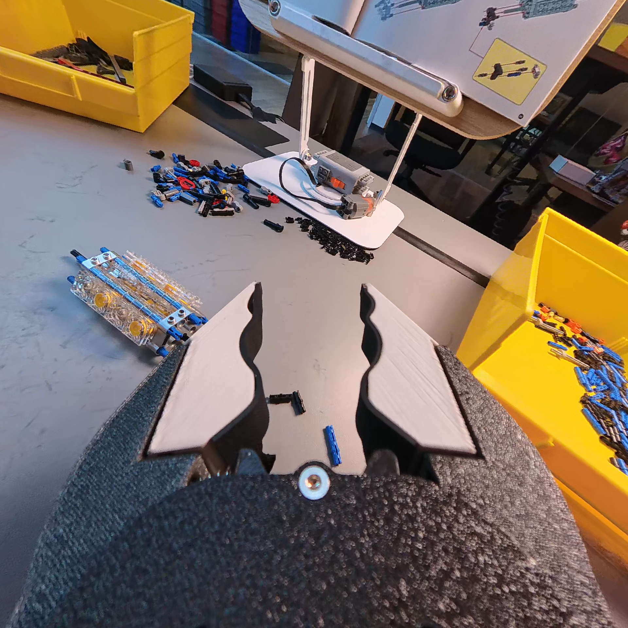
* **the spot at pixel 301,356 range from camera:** 21.4 cm
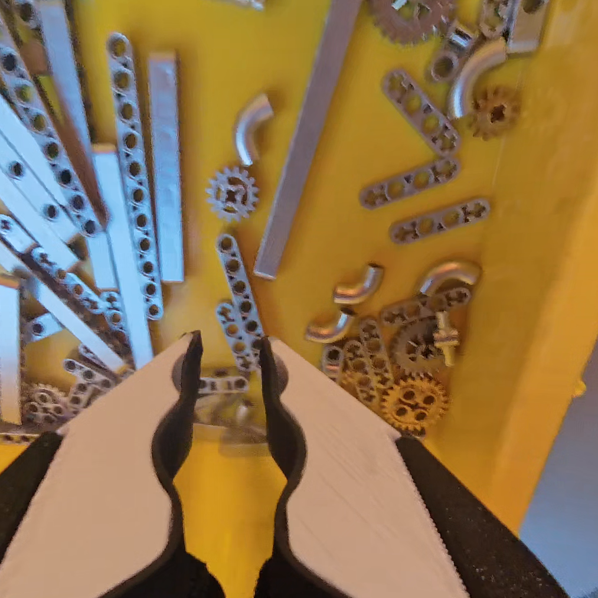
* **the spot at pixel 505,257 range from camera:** 16.3 cm
